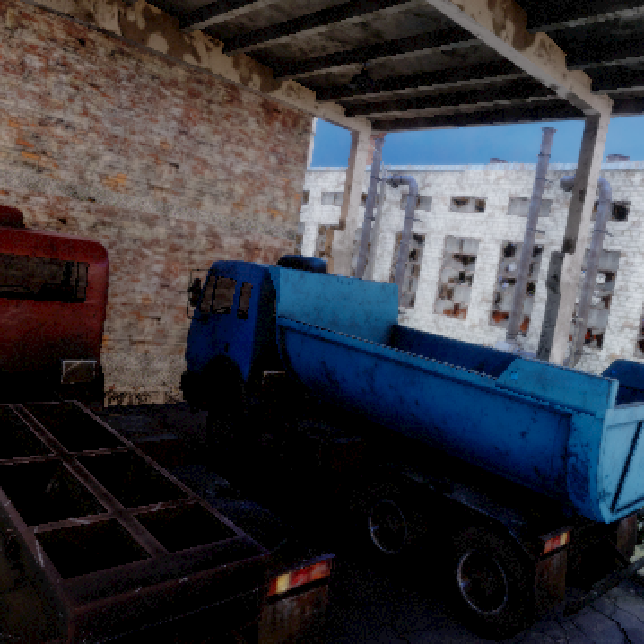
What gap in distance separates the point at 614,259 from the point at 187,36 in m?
41.7

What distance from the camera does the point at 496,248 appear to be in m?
33.2

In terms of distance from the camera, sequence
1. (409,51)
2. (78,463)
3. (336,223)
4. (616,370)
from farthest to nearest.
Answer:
1. (336,223)
2. (409,51)
3. (616,370)
4. (78,463)

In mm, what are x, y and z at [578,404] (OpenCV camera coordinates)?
(2596, 828, 5424)

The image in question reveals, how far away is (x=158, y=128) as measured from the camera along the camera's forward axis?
44.1ft

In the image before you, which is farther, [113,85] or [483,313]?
[483,313]

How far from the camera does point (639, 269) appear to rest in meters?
26.4

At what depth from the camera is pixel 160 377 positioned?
1446 centimetres

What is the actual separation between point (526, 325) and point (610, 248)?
8210 mm

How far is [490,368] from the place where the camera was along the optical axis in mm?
9356

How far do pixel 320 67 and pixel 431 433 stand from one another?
28.5 feet

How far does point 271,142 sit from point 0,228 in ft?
25.7

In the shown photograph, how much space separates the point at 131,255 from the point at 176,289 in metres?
1.27

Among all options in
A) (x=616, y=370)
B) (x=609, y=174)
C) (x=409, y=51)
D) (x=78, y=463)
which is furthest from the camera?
(x=609, y=174)

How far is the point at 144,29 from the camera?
12.2 meters

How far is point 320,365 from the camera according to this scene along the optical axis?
29.6 ft

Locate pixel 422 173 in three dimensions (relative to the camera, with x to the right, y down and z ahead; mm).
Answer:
(6970, -10054, 38265)

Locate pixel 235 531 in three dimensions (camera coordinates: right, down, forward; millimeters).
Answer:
(-667, 1728, 4881)

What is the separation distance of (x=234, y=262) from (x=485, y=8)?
5.91 metres

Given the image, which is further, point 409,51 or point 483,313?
point 483,313

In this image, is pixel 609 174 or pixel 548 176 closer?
pixel 609 174

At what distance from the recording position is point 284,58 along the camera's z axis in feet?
43.5

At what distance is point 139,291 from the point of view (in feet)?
45.3
